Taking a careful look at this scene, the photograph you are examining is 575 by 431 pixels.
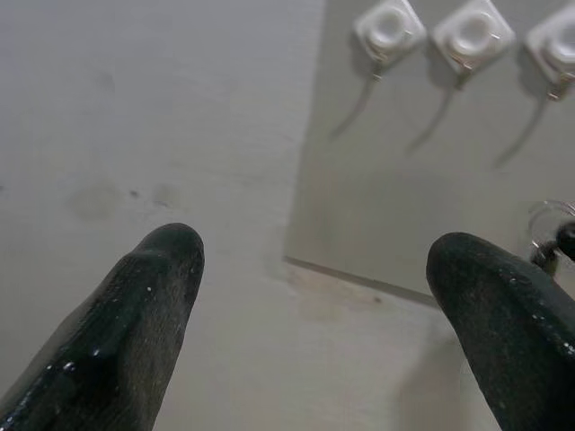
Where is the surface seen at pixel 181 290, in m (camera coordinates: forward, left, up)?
(0.085, 0.026, -0.017)

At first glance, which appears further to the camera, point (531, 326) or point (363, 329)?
point (363, 329)

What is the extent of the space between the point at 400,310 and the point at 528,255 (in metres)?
0.113

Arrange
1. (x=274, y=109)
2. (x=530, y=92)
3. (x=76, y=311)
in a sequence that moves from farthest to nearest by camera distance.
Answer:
(x=274, y=109) > (x=530, y=92) > (x=76, y=311)

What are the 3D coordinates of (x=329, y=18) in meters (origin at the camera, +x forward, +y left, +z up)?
(0.305, -0.031, 0.166)

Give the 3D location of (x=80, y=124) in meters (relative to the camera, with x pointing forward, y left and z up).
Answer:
(0.416, 0.244, 0.105)

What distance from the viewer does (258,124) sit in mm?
346

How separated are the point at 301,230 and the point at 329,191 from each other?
4.7 cm

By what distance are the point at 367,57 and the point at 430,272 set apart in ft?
0.817

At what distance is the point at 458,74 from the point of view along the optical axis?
27.8 centimetres

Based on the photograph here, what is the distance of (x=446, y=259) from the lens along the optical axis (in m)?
0.091

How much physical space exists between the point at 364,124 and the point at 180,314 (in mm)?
261

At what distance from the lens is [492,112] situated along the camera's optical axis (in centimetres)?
27.6

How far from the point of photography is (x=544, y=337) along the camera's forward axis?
61mm

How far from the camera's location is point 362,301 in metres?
0.344

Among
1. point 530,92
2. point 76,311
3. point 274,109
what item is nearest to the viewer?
point 76,311

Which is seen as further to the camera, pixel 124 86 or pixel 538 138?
pixel 124 86

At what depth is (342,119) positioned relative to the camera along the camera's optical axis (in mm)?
316

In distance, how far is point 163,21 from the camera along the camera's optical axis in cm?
35.9

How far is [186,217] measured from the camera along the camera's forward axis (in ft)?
1.279

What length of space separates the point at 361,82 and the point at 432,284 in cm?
24.4

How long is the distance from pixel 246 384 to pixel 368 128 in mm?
302

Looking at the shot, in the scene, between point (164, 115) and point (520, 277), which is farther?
point (164, 115)
